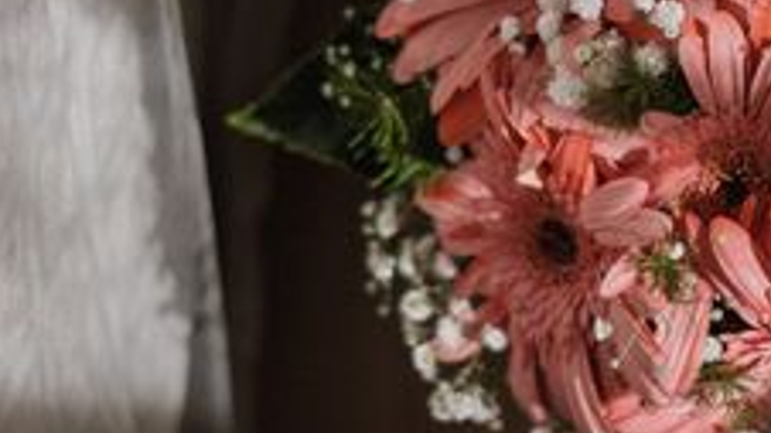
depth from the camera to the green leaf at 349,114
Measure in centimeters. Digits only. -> 74
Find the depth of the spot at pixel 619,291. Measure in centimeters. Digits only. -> 60
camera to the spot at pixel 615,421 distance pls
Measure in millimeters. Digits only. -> 626
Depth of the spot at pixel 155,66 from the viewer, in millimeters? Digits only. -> 788
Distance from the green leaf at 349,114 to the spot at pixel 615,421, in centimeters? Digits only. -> 16
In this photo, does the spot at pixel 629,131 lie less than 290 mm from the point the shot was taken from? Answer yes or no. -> no
